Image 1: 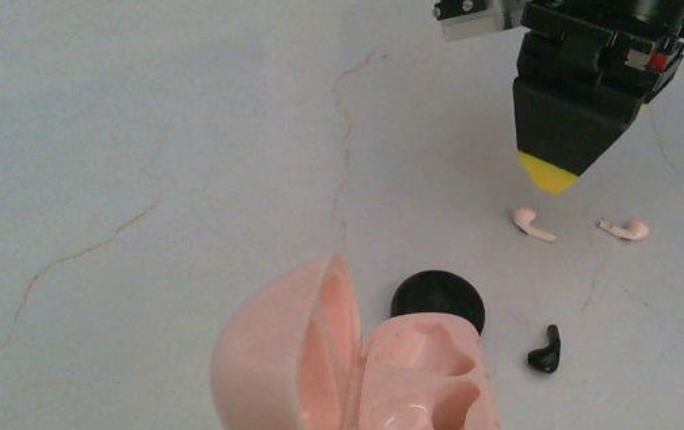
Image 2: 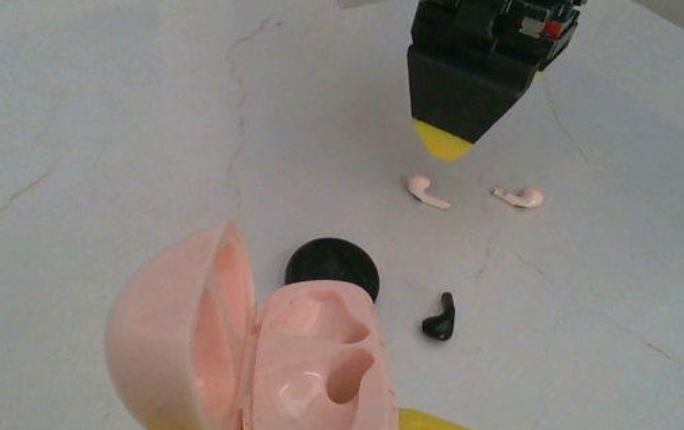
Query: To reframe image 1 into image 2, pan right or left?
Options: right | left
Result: right
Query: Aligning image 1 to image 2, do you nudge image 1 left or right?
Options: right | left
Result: left
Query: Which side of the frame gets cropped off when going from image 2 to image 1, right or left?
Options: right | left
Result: right
